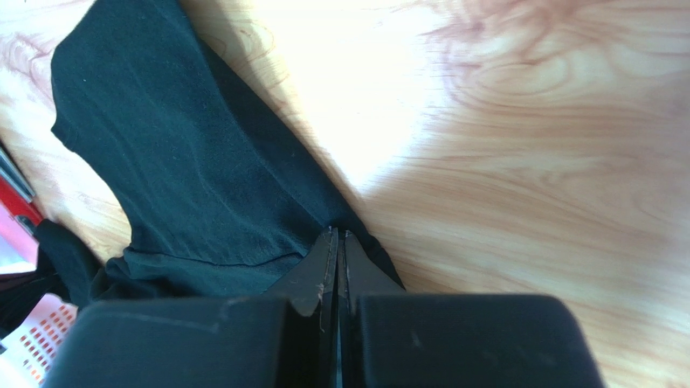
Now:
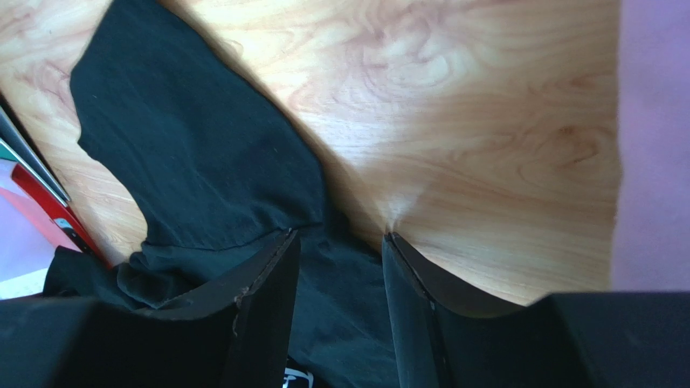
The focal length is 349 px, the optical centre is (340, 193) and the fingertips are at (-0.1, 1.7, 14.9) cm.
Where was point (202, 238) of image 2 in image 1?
[200, 250]
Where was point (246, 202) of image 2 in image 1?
[263, 223]
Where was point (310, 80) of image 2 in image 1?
[371, 76]
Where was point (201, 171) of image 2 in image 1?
[209, 179]
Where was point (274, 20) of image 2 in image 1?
[332, 2]
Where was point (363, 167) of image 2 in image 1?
[423, 183]
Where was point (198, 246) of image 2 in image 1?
[193, 257]
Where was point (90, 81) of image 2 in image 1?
[81, 62]
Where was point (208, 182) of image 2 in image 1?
[216, 192]
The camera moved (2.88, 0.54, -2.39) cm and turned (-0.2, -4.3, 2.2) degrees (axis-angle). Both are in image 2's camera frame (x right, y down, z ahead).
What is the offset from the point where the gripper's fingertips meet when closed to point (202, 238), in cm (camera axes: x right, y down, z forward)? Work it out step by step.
Match in image 1: (200, 250)
Lens distortion: small
Corrected for the turn = (200, 250) rotated by (0.2, 4.3, -2.2) degrees = (232, 252)
Shift in x = 232 − 202 = 30 px
Pixels from centre = 232 − 340 = -108 px
Depth = (focal length × move right − pixels from centre × move ahead) ÷ shift = (349 × 2.88 − (-108) × (-2.39)) ÷ 30 = (1005.12 − 258.12) ÷ 30 = 747 ÷ 30 = 24.9 cm
Right of the camera = (x − centre x) × depth ÷ focal length = (202 − 340) × 24.9 ÷ 349 = -9.8 cm
Down from the camera = (y − centre y) × depth ÷ focal length = (238 − 193) × 24.9 ÷ 349 = 3.2 cm
Offset = (right, down, depth) − fingertips = (-9.8, 3.2, 24.9) − (-0.1, 1.7, 14.9) = (-9.7, 1.5, 10.0) cm
Would the fingertips close on that exact spot? no
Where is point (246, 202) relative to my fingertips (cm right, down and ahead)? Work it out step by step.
Match in image 1: (263, 223)
Lens distortion: small
Corrected for the turn = (263, 223) rotated by (0.2, 4.3, -2.2) degrees = (291, 224)
Shift in x = 291 − 246 = 45 px
Pixels from centre = 291 − 340 = -49 px
Depth = (focal length × move right − pixels from centre × move ahead) ÷ shift = (349 × 2.88 − (-49) × (-2.39)) ÷ 45 = (1005.12 − 117.11) ÷ 45 = 888.01 ÷ 45 = 19.7 cm
Right of the camera = (x − centre x) × depth ÷ focal length = (246 − 340) × 19.7 ÷ 349 = -5.3 cm
Down from the camera = (y − centre y) × depth ÷ focal length = (202 − 193) × 19.7 ÷ 349 = 0.5 cm
Offset = (right, down, depth) − fingertips = (-5.3, 0.5, 19.7) − (-0.1, 1.7, 14.9) = (-5.2, -1.2, 4.8) cm
Would the fingertips close on that exact spot? no
